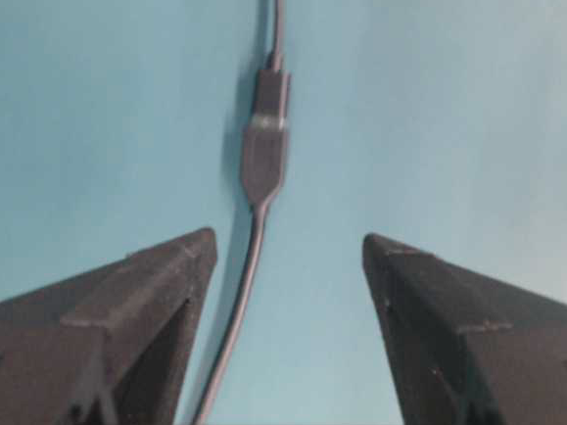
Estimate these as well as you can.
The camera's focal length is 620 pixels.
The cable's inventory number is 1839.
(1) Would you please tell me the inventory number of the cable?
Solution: The cable's inventory number is 1839.
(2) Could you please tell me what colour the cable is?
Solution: Dark grey or black
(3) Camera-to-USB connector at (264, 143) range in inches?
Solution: 10 inches
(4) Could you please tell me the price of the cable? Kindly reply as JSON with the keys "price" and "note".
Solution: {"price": null, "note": "The price can't be told from the photo."}
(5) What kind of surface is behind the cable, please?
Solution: A plain, light blue surface
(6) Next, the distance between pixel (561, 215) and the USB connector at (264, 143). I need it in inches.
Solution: 5 inches
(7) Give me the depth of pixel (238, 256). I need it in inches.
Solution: 10 inches
